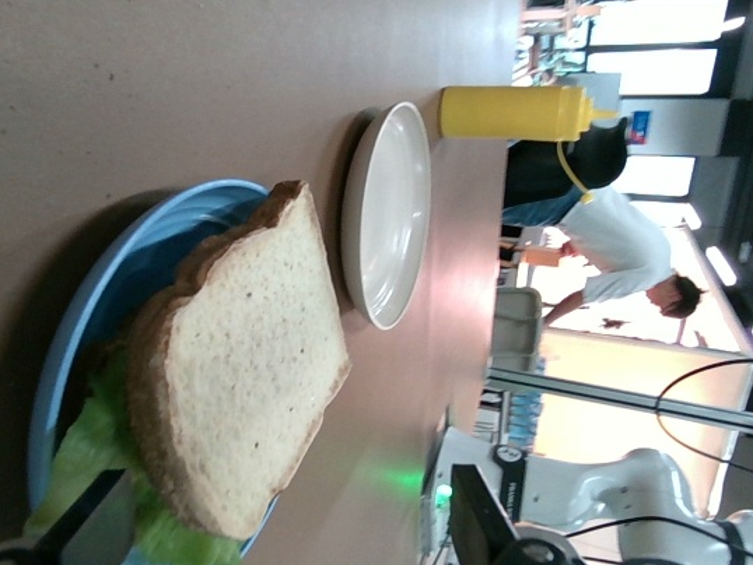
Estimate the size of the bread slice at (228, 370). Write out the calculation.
Physical size: about 13.6 cm
Opposite edges: (161, 493), (316, 211)
Apparent size = sqrt((316 - 161)^2 + (493 - 211)^2) = 322 px
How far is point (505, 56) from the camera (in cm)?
121.6
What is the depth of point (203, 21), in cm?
24.8
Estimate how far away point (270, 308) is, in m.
0.226
